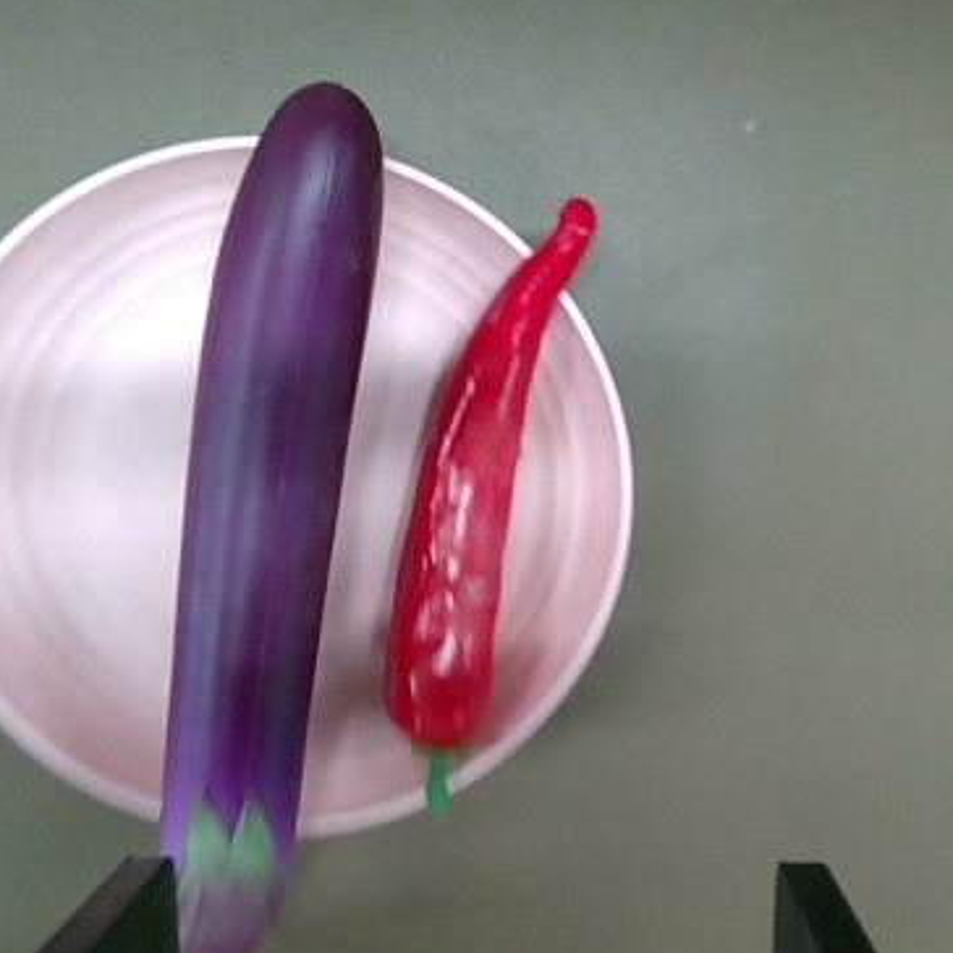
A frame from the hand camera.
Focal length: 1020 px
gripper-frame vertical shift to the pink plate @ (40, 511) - Up 1.9 in.
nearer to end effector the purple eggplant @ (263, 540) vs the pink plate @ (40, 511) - The purple eggplant.
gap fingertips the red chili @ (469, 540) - 5.0 in.
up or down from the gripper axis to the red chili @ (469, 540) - Up.
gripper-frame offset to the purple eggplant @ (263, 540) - Left 2.3 in / up 1.8 in / forward 3.4 in.
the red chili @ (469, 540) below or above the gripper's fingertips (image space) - Above.
